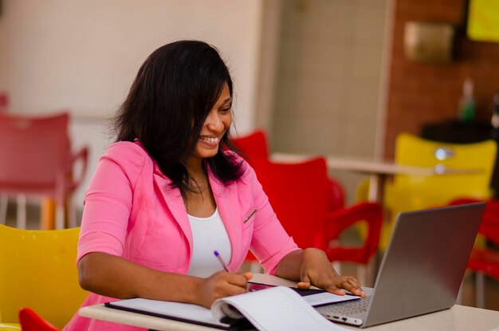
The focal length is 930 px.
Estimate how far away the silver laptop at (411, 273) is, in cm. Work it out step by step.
Edges: (477, 202), (366, 327)
Actual size ≈ 33.8 cm
Apparent size = √((477 − 366)² + (327 − 202)²) = 167 px
Depth = focal length × actual size ÷ apparent size = 930 × 33.8 ÷ 167 = 188.2 cm
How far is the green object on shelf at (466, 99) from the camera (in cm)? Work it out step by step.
Edges: (468, 77), (466, 121)
Actual size ≈ 36.2 cm
Apparent size = √((468 − 466)² + (121 − 77)²) = 44 px
Depth = focal length × actual size ÷ apparent size = 930 × 36.2 ÷ 44 = 765.1 cm
